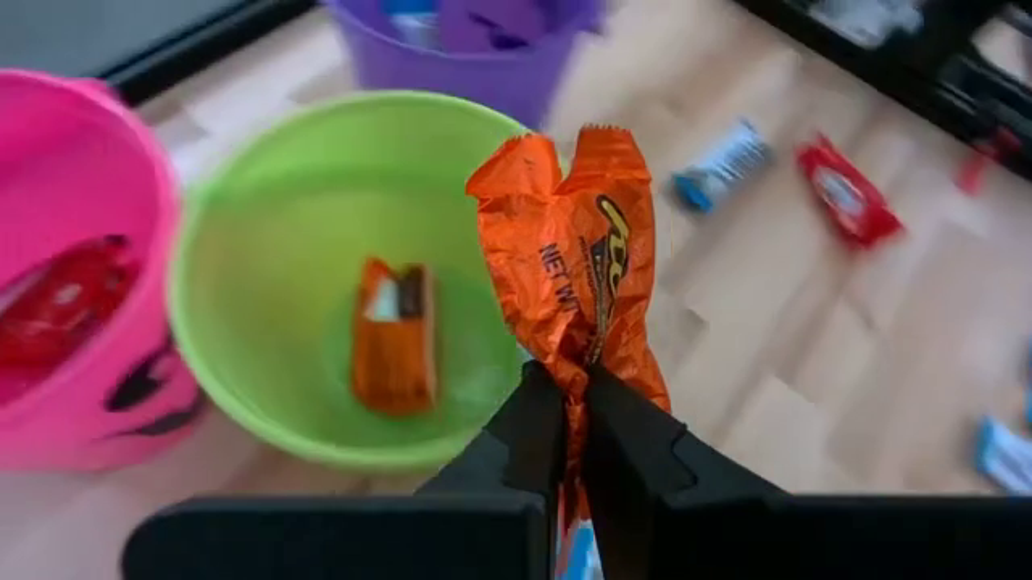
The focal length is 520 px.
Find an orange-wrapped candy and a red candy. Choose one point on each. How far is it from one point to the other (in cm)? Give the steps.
Orange-wrapped candy: pixel (568, 231), depth: about 10.1 cm
Red candy: pixel (865, 219), depth: about 34.1 cm
Gap in the image plane: about 22.1 cm
Depth gap = 34.1 - 10.1 = 24.0 cm
Total distance = sqrt(gap in the image plane^2 + depth gap^2) = sqrt(22.1^2 + 24.0^2) = 32.6 cm
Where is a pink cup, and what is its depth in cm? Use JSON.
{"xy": [113, 408], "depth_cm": 18.2}
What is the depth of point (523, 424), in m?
0.077
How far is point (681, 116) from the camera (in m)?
0.384
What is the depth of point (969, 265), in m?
0.356
